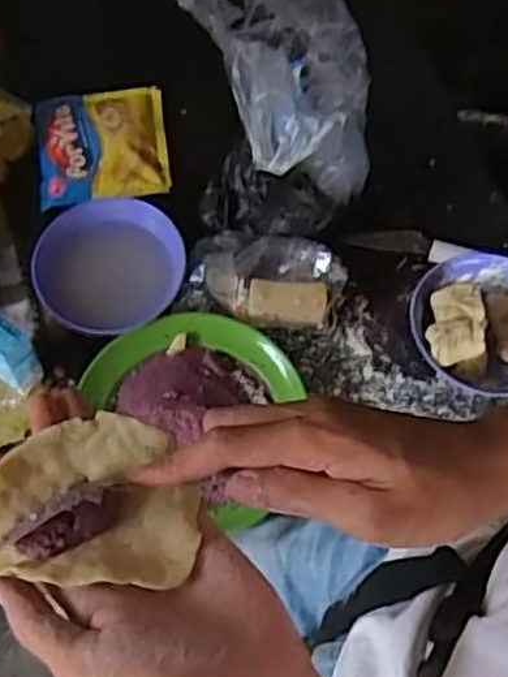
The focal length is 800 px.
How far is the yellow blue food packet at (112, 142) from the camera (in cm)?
86.6
